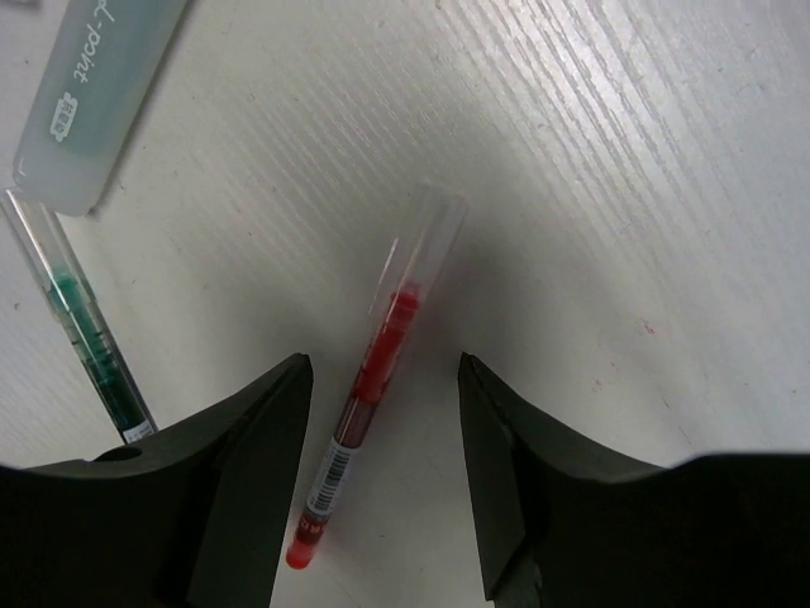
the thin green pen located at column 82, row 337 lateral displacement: Left by 99 mm
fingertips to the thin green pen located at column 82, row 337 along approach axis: 12 mm
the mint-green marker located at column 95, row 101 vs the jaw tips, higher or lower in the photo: Higher
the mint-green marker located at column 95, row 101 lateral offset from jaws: Left by 75 mm
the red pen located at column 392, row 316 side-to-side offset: Right by 3 mm
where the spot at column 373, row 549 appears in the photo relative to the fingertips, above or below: Below
